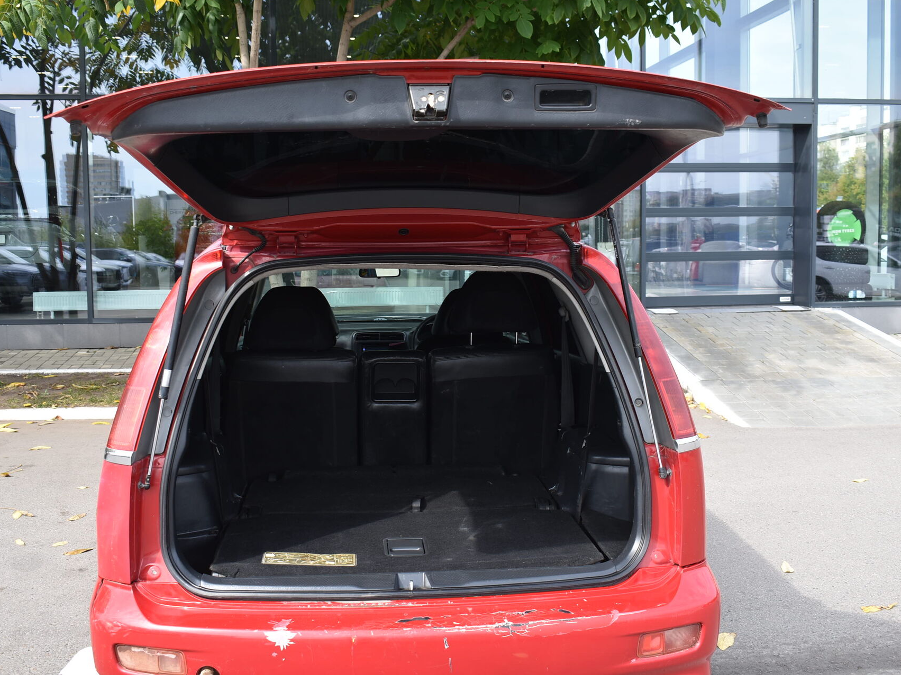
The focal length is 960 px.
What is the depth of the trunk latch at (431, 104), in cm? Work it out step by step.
Edge pixels: (411, 101), (448, 101)
Real span: about 7.1 cm
Span in pixels = 448 - 411 = 37 px
Depth = focal length * real span / span in pixels = 960 * 7.1 / 37 = 184.2 cm
